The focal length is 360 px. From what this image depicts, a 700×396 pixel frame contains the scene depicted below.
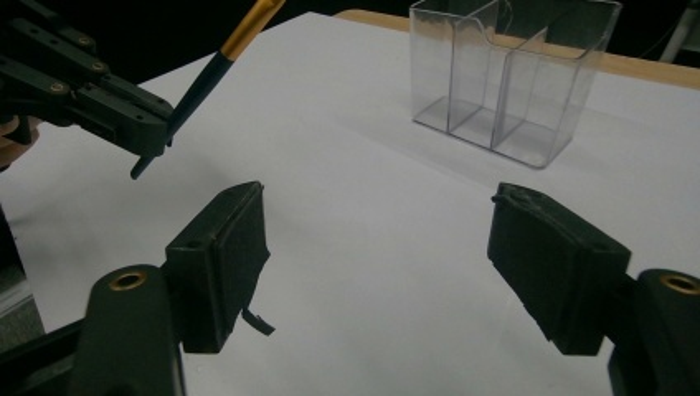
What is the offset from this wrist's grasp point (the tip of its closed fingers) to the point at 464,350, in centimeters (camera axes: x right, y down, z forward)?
(5.0, 7.2, 7.0)

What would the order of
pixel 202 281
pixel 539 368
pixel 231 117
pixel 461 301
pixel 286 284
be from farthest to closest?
pixel 231 117 > pixel 286 284 > pixel 461 301 > pixel 539 368 > pixel 202 281

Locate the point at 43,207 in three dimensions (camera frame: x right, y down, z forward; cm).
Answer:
(-27.1, 0.8, 31.6)

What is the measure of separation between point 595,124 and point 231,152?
32.4cm

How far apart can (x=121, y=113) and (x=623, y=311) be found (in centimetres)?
20.0

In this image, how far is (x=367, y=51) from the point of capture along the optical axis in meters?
0.47

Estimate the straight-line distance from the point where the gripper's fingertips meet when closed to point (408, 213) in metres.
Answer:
0.15

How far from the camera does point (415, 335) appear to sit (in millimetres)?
191

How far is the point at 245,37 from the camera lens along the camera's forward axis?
147 mm

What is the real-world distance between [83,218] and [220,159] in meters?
0.12

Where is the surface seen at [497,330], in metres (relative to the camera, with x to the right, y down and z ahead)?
(0.078, 0.070, 0.188)

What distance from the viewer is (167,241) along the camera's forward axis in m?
0.27

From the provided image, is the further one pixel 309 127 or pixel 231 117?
pixel 231 117

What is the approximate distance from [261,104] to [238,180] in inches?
5.18

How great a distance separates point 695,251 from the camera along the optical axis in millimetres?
206

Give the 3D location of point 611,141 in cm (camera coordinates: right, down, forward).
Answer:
(21.0, -4.6, 28.5)

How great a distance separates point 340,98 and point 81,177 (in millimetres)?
268

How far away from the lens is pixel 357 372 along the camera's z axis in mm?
182

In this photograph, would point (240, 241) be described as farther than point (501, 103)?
No

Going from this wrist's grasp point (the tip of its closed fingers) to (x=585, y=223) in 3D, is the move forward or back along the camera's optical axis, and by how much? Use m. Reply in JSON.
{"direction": "back", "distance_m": 0.035}

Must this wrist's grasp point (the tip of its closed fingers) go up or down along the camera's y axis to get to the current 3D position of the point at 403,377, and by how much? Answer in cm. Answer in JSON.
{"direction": "down", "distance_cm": 8.2}

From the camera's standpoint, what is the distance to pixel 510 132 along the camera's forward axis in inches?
10.54

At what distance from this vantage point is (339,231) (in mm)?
251

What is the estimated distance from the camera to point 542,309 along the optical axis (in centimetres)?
8.0

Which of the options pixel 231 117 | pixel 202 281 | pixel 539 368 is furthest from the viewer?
pixel 231 117

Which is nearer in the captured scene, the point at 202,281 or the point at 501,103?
the point at 202,281
